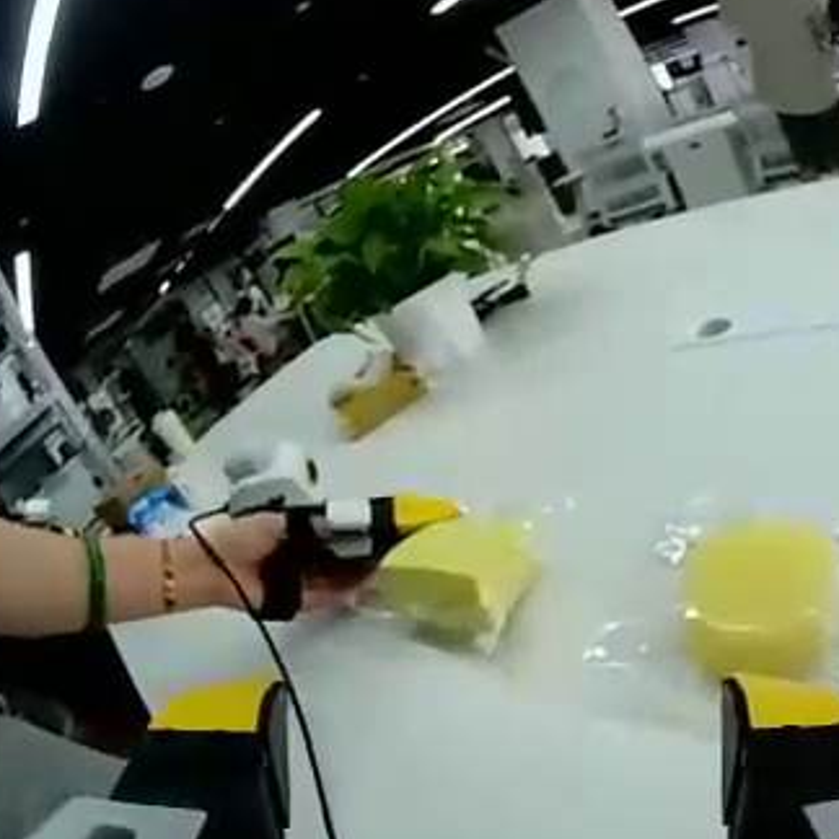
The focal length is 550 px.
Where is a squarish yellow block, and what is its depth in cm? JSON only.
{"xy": [457, 578], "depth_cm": 31.9}
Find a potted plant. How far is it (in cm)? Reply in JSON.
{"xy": [405, 270], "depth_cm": 74.8}
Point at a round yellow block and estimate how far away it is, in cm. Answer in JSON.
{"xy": [762, 594], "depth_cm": 21.4}
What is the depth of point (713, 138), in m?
2.56
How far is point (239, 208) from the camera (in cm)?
509.0
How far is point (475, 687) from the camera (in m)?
0.30
